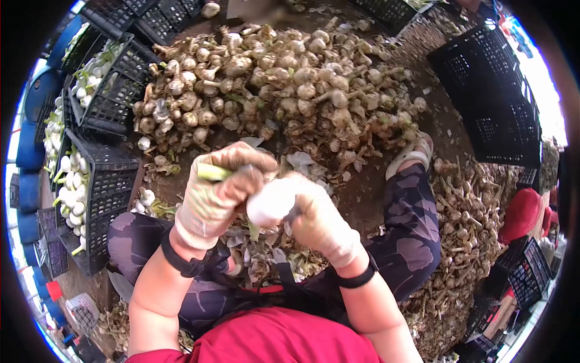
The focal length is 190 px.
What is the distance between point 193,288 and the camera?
26.9 cm

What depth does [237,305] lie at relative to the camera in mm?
290

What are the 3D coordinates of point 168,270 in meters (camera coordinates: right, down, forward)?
(-0.149, 0.097, 0.179)

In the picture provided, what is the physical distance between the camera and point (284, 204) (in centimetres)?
17.8

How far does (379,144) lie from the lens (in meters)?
0.558

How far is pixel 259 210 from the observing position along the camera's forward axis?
160 millimetres

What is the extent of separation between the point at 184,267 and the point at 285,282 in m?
0.235

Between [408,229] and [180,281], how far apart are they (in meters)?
0.394

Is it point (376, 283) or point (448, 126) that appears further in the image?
point (448, 126)

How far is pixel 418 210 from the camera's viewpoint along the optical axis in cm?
34.2

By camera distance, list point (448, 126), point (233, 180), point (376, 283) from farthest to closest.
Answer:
point (448, 126), point (376, 283), point (233, 180)

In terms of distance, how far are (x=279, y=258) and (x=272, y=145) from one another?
33.7 cm

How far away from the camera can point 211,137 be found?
552 millimetres

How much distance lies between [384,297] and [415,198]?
10.78 inches

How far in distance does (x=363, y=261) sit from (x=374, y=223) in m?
0.416

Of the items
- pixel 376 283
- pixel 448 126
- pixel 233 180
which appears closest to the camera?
pixel 233 180

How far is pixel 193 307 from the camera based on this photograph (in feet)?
0.869

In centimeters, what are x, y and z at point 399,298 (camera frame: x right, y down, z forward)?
(20.3, 19.6, 25.5)

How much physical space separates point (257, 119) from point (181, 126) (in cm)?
24.1

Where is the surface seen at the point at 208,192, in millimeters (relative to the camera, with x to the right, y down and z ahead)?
(-75, 1, 165)

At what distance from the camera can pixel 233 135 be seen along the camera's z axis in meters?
0.568
